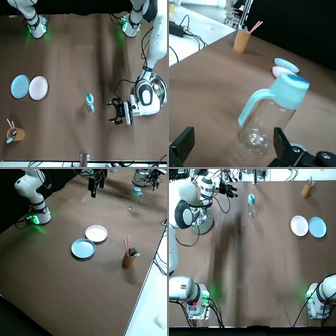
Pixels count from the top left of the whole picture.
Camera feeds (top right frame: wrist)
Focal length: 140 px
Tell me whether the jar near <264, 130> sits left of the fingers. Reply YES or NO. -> NO.
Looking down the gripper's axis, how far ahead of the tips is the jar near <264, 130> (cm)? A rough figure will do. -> Approximately 14 cm.
